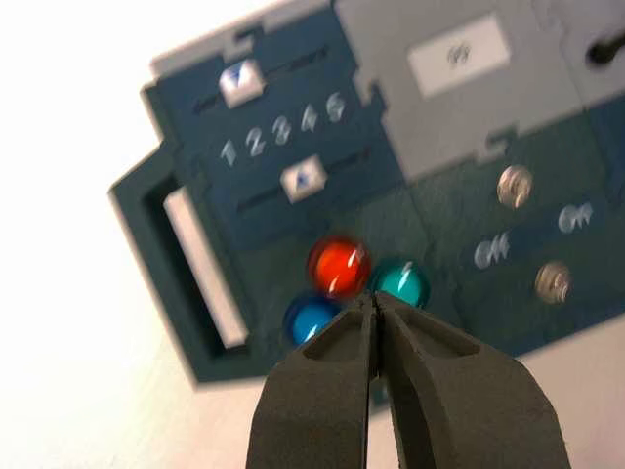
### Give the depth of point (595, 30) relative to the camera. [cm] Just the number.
20

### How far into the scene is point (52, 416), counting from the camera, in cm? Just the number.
24

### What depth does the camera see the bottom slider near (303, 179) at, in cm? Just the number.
21

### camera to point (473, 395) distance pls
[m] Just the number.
0.07

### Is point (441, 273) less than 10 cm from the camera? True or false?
False

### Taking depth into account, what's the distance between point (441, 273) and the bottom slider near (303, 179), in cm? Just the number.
9

